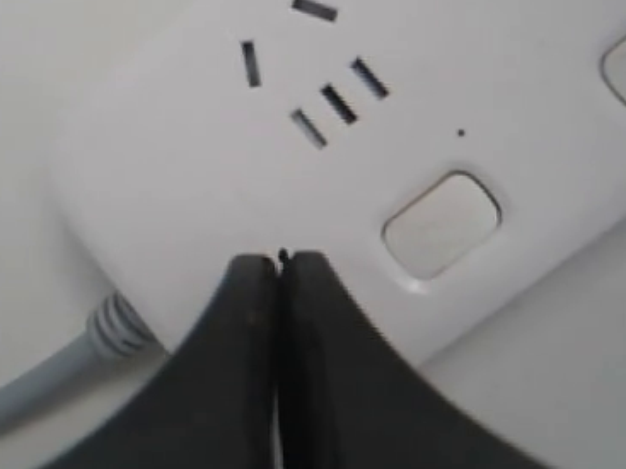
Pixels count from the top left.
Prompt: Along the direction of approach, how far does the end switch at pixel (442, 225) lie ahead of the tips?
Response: About 1.3 cm.

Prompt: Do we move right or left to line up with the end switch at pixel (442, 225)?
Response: Right.

